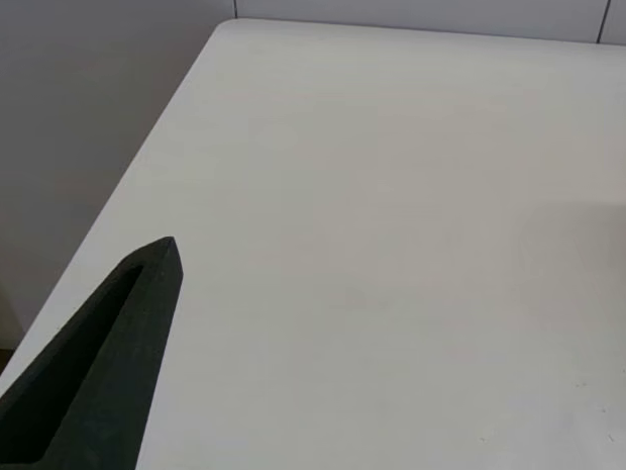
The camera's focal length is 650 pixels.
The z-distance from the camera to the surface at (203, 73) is 64 cm.
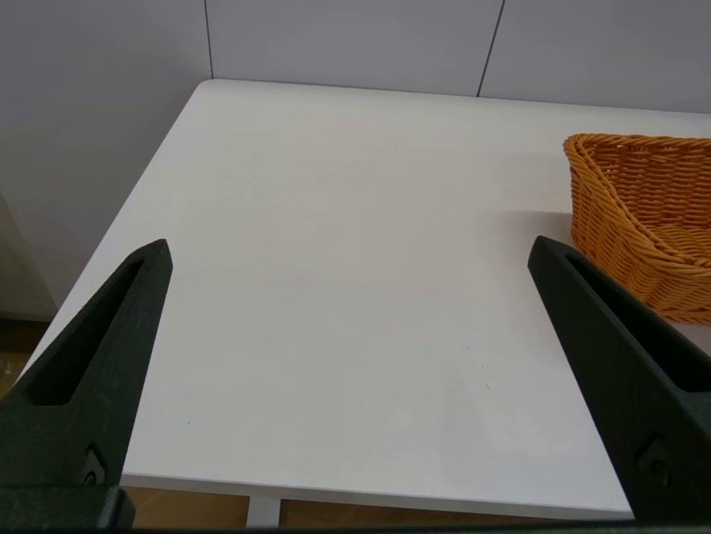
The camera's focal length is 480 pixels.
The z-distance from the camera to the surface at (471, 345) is 38 cm.
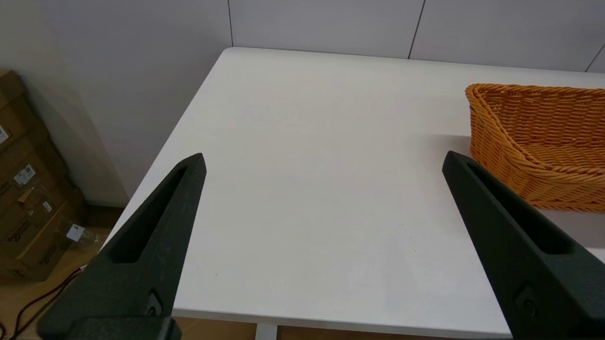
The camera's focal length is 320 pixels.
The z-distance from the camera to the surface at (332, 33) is 69 cm.
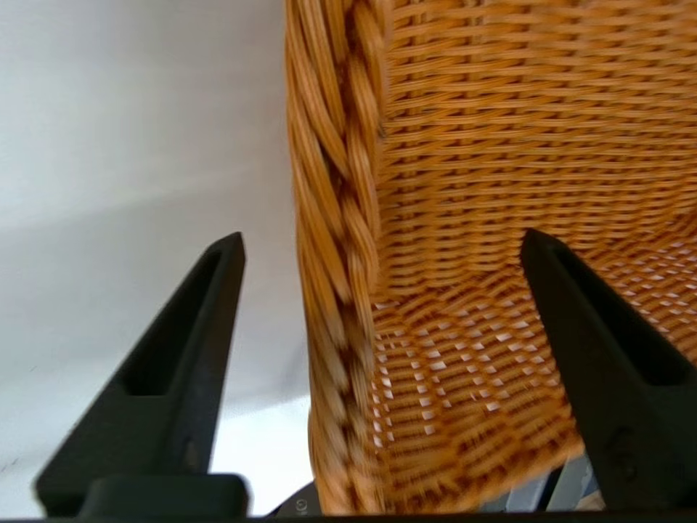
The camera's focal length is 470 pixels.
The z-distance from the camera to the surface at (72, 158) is 14 cm.
